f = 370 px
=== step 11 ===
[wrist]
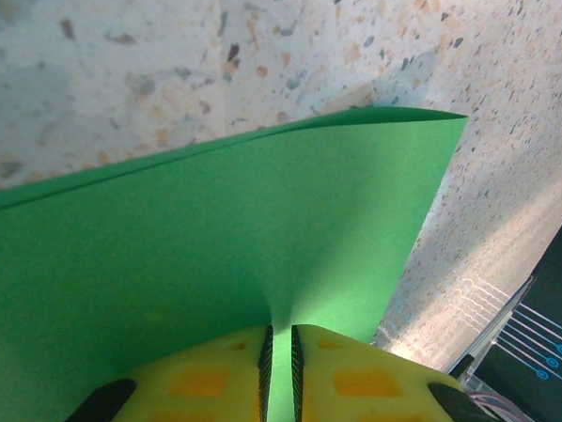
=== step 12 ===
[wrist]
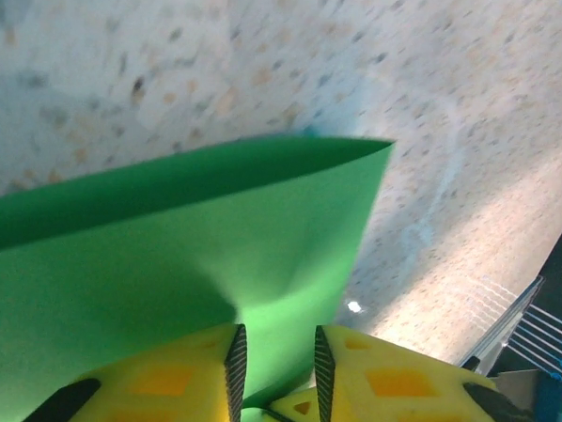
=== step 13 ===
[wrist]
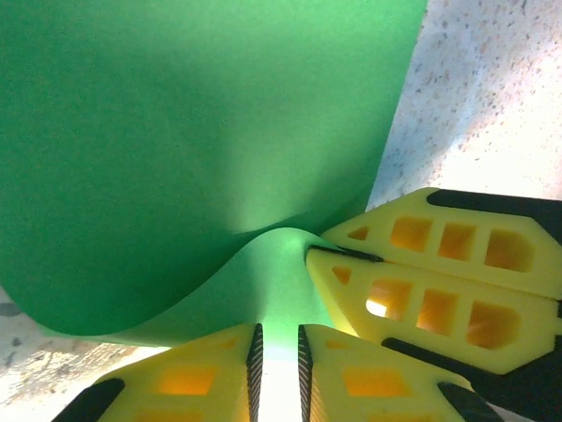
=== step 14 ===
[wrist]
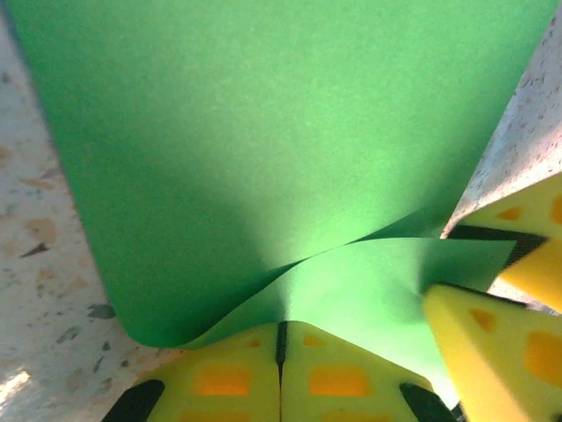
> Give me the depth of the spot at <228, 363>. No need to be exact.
3 inches
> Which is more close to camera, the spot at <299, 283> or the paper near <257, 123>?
The paper near <257, 123>
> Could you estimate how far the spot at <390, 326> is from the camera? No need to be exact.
5 inches
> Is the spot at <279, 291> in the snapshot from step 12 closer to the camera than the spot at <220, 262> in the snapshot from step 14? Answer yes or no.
No
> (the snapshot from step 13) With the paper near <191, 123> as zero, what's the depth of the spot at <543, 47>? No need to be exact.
4 inches
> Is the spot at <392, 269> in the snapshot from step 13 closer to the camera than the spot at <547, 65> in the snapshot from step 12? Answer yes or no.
Yes
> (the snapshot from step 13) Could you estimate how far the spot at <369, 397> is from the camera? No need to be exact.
2 inches
